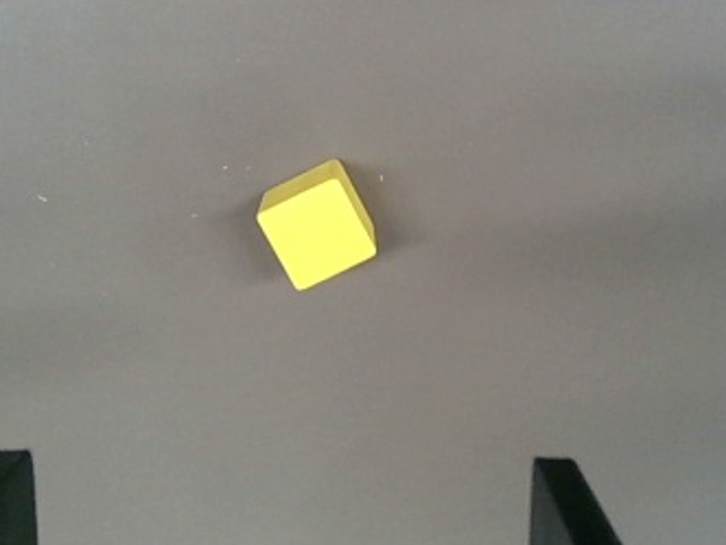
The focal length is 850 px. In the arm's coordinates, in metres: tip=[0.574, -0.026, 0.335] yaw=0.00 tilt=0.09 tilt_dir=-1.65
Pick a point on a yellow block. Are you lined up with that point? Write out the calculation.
Yellow block: pixel (313, 219)
Where the gripper would land: (325, 155)
Offset right in the picture ≈ -0.005 m
Offset up in the picture ≈ -0.026 m
Picture right, in the arm's axes = (cos(yaw), sin(yaw)) = (cos(0.00), sin(0.00)) = (1.000, 0.000)
Picture up, in the arm's axes = (-sin(yaw), cos(yaw)) = (0.000, 1.000)
Move = offset right × picture right + offset up × picture up = -0.005 × (1.000, 0.000) + (-0.026) × (0.000, 1.000) = (-0.005, -0.026) m
Target = tip + move = (0.574, -0.026) + (-0.005, -0.026) = (0.569, -0.052) m
Length of the move = √((-0.005)² + (-0.026)²) = 0.026 m
Lined up (within 0.02 m)? 0.026 ≥ 0.02, so no
